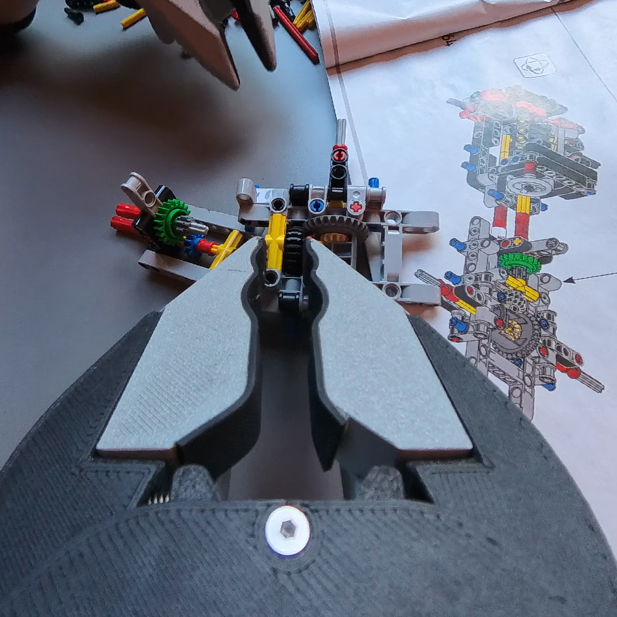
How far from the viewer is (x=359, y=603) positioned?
4.7 centimetres

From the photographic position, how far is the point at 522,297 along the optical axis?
0.503 ft

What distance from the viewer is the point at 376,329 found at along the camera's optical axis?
0.303 feet

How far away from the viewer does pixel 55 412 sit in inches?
2.70

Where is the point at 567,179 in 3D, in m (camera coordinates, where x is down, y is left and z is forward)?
(-0.058, -0.112, 0.165)

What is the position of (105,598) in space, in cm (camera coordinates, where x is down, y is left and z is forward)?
(3.4, 2.4, 4.5)

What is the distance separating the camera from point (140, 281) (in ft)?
0.62

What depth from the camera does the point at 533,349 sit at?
147mm

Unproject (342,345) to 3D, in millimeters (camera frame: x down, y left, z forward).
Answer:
(8, -7, 87)

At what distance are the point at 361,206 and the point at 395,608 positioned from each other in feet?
0.42

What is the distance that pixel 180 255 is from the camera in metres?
0.18

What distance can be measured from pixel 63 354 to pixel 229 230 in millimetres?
105

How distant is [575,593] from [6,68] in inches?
17.08

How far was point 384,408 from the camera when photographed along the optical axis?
2.92 inches

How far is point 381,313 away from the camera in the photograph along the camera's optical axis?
0.10 meters
